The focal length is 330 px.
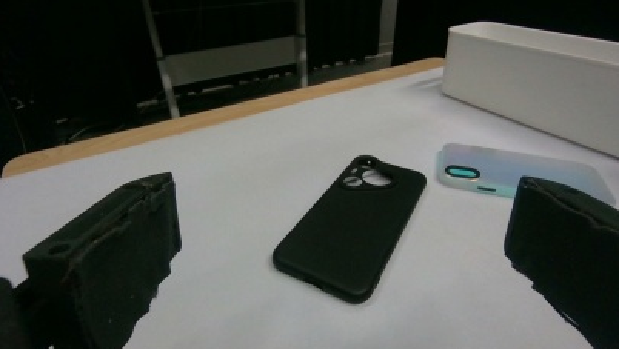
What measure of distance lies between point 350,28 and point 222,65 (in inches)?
47.79

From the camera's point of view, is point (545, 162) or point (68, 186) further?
point (545, 162)

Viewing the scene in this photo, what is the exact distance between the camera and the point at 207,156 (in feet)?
1.234

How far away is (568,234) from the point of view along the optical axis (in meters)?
0.070

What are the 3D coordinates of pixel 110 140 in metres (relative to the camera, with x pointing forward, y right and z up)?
(0.441, -0.265, 0.045)

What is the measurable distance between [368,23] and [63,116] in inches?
83.05

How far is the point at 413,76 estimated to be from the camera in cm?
59.1

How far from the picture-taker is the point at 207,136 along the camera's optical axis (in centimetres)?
41.7

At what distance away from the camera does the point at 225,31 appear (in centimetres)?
194.2

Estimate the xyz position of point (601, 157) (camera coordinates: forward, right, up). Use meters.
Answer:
(0.361, 0.319, 0.019)

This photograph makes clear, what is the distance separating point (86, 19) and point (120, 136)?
125.7 centimetres

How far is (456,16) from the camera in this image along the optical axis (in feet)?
4.074

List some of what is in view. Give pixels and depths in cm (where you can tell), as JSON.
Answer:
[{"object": "black phone case", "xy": [353, 226], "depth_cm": 26.4}, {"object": "iridescent phone case", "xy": [515, 177]}, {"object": "long white tray", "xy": [547, 76], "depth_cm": 38.0}]

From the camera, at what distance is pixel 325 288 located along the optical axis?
0.731 feet

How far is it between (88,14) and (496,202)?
1.634 meters

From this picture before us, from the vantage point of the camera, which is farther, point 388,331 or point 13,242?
point 13,242

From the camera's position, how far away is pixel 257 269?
24.2 cm

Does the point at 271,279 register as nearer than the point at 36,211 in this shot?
Yes
